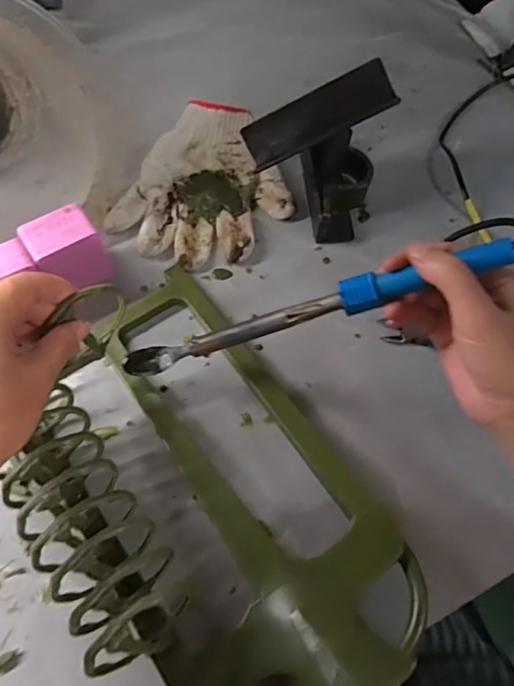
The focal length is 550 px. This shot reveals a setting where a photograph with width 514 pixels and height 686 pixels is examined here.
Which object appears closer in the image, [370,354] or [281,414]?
[281,414]

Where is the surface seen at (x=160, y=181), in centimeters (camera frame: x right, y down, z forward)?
(-9.5, -15.9, 53.8)

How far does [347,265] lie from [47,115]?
0.30 m

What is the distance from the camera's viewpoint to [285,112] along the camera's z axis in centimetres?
49.4

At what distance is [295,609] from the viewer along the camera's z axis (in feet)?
1.14

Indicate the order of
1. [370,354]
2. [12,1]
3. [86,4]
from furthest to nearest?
[86,4]
[370,354]
[12,1]

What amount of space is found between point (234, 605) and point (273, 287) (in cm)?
26.5

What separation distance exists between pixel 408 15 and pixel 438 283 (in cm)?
54.9

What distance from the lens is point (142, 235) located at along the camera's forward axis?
0.51 meters

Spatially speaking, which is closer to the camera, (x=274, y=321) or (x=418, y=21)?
(x=274, y=321)

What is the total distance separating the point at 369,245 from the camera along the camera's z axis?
529 mm

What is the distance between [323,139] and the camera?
491 mm

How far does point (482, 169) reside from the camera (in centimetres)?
57.2

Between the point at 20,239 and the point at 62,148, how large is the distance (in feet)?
0.33

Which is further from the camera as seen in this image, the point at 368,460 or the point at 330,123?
the point at 330,123

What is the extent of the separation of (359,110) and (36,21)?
0.26 metres

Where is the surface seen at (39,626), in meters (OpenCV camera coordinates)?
(-0.147, 0.192, 0.376)

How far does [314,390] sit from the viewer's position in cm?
45.8

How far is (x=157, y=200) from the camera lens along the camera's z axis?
528mm

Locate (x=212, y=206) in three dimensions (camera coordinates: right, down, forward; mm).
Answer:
(-42, -130, 526)

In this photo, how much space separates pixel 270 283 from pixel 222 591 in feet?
0.86

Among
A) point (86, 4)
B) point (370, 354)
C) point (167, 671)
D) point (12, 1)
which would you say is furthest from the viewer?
point (86, 4)

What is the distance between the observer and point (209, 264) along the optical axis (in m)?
0.51
